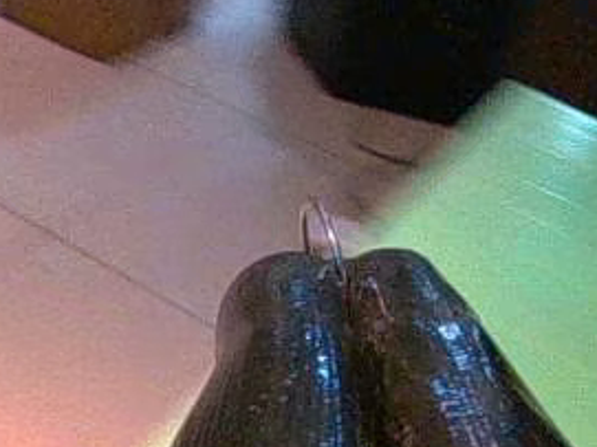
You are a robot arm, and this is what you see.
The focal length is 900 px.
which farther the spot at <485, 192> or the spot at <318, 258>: spot at <485, 192>
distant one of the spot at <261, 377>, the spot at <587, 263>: spot at <587, 263>
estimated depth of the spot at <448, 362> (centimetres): 7.3
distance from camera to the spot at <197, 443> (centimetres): 6.8
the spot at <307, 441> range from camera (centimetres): 6.5
